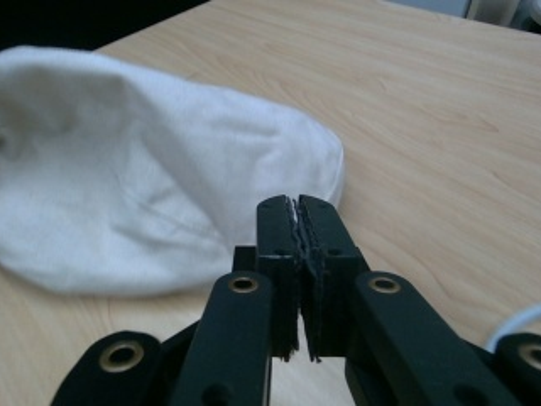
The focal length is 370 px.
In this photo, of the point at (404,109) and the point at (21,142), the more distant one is the point at (404,109).
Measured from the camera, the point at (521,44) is 37.8 cm away.
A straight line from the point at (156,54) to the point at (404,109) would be 27.9 cm long.
